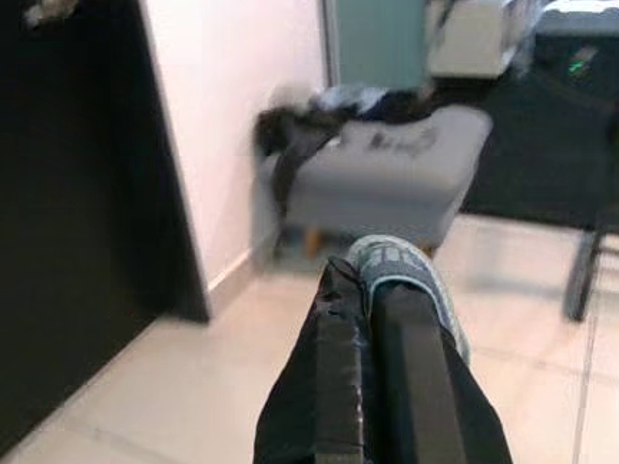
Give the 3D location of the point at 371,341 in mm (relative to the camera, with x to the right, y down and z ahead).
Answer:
(8, 15, 78)

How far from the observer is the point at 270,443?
6.8 centimetres

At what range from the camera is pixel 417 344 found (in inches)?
2.93

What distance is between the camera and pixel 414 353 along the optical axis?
7.3 centimetres

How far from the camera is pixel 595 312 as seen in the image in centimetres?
130.5

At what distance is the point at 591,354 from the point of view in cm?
118.8

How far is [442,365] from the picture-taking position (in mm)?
71

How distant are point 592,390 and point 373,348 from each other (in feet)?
3.893

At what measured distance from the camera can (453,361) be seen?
0.073 m

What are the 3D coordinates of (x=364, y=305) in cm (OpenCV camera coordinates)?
(0.8, 1.1, 8.7)

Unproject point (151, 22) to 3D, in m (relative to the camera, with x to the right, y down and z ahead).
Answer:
(-0.308, -0.408, 1.112)

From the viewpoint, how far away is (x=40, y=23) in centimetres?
105.0

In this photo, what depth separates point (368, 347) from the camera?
76 mm
